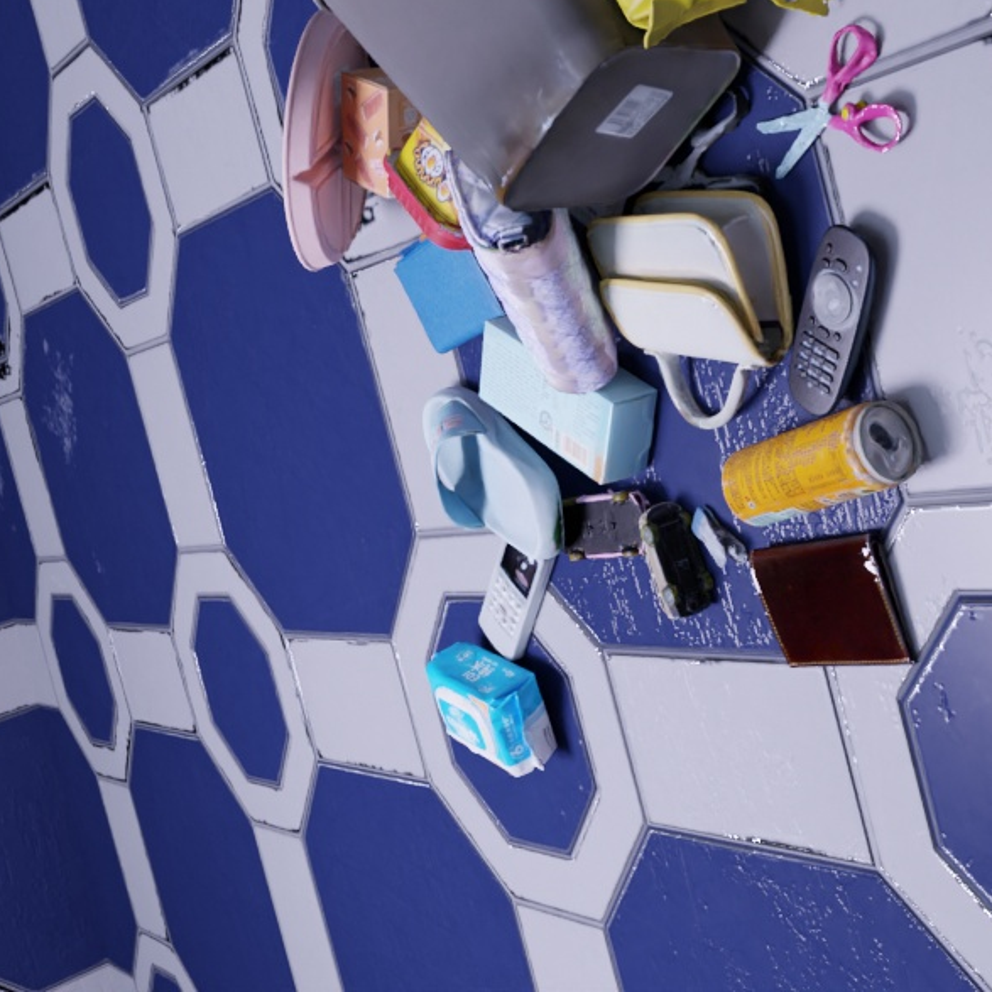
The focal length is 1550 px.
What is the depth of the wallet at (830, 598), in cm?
110.2
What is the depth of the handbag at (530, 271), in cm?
116.1
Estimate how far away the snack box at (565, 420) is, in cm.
127.1
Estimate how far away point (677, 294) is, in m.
1.08
